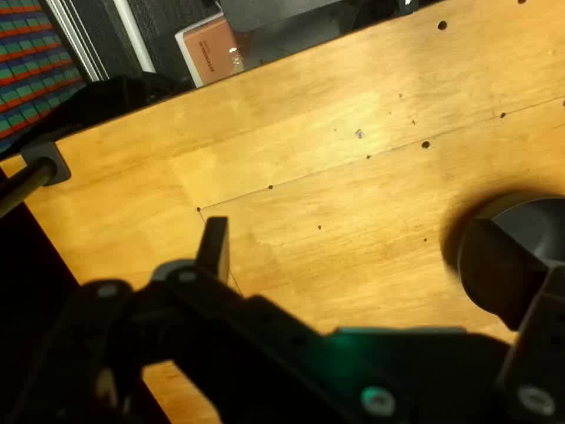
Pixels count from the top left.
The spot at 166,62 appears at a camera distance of 125.0 centimeters.
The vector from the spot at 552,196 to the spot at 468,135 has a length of 12.3 centimeters.
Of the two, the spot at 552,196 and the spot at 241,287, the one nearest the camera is the spot at 552,196.
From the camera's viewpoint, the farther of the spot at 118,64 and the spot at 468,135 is the spot at 118,64.
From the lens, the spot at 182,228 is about 58.3 centimeters away.
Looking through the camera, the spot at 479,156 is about 53.0 centimeters away.
